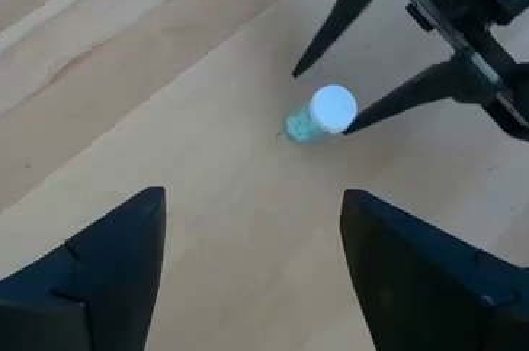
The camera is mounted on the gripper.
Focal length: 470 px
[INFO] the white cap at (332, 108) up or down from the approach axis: down
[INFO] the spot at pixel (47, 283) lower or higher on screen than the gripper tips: lower
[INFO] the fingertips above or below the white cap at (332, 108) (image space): below
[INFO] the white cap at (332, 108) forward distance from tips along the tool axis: 163 mm
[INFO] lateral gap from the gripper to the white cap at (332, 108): right 58 mm
